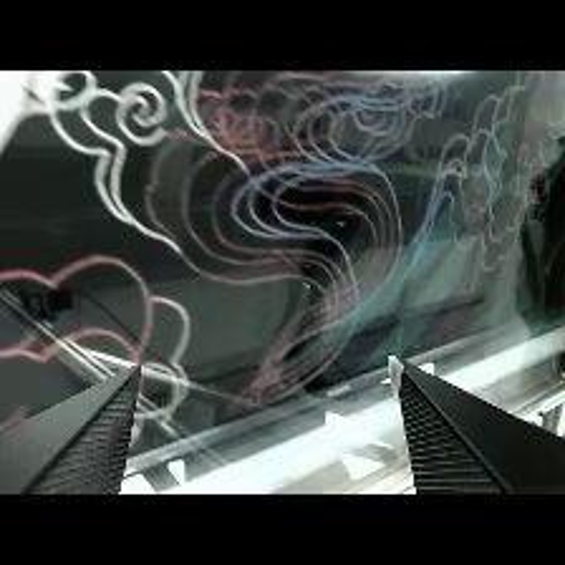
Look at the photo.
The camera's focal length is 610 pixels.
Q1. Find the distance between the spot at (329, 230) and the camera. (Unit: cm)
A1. 50.6

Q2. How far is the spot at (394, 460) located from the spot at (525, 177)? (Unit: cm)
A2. 35.2

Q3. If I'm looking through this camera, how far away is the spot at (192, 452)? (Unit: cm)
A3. 45.9

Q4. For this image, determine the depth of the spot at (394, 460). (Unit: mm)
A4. 633

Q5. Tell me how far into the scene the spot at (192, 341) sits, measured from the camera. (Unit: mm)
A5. 442

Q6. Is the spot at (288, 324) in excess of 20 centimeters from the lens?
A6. Yes.

